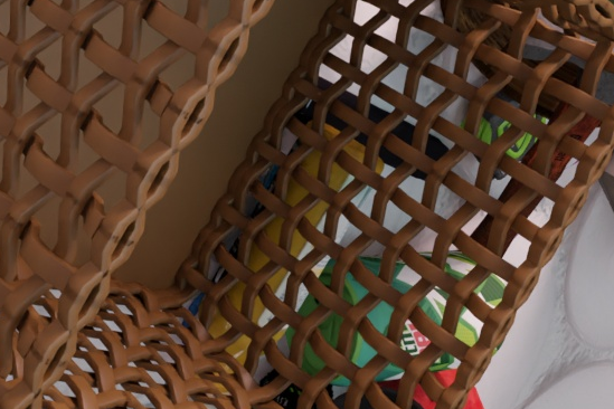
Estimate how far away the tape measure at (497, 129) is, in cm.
72.2
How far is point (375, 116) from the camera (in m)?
0.651
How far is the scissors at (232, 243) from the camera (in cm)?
63.6
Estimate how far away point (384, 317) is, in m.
0.654
